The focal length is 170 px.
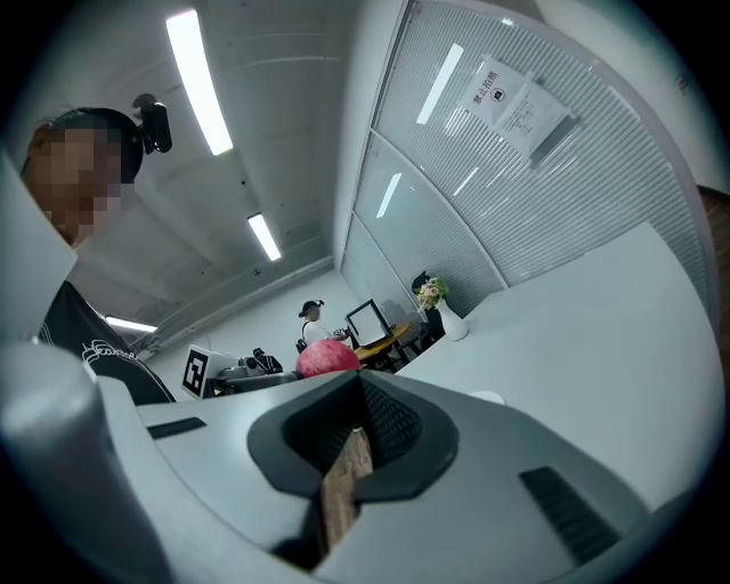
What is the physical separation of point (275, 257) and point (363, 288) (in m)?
1.824

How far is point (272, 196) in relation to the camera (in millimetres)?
2774

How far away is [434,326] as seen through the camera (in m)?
1.442

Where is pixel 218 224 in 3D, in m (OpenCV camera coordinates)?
(-2.740, -1.221, 2.578)

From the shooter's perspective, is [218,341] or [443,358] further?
[218,341]

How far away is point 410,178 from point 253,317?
4.399 m

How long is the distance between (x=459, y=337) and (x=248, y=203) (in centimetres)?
363.7

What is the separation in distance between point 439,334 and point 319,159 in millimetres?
3031

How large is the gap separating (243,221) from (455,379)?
3.941 metres

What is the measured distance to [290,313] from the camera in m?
4.039

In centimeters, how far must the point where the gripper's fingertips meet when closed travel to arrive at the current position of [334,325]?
407.9

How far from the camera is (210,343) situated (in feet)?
11.355

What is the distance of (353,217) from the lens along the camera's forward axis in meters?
2.382

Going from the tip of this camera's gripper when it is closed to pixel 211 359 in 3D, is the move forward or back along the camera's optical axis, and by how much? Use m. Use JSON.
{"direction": "forward", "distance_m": 0.058}

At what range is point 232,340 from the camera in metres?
3.589

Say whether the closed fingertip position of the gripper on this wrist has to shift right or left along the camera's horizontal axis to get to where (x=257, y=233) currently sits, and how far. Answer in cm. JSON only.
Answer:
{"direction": "left", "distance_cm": 159.5}

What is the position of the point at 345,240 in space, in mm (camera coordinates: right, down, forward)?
(-333, -878, 3033)

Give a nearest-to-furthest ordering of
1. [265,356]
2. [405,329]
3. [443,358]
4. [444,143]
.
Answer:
1. [443,358]
2. [444,143]
3. [405,329]
4. [265,356]

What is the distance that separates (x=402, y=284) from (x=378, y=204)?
3.192 feet

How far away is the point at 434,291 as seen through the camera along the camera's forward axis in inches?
29.61

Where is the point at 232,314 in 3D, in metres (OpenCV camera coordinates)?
(-3.402, 0.663, 3.815)

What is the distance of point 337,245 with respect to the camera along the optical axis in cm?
358.0

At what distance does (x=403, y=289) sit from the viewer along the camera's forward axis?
2.105m

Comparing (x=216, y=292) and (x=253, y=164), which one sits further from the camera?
(x=216, y=292)

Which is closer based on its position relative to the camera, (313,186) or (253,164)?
(253,164)

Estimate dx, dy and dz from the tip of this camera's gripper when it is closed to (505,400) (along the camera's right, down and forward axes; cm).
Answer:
(31.3, 18.9, 16.2)

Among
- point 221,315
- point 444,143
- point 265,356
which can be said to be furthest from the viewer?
point 221,315
